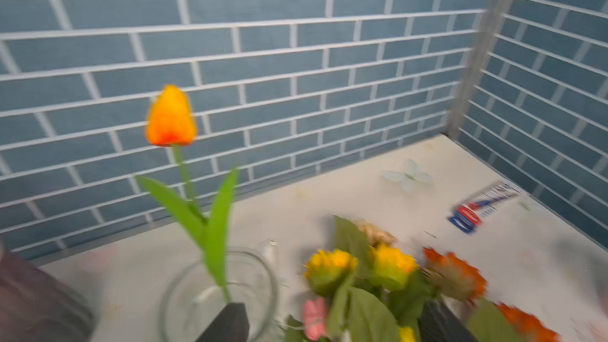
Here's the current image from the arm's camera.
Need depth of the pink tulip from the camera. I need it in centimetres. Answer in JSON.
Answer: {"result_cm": 35.5}
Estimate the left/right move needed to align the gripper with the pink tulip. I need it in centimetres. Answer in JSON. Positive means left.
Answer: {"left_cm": 2.3}
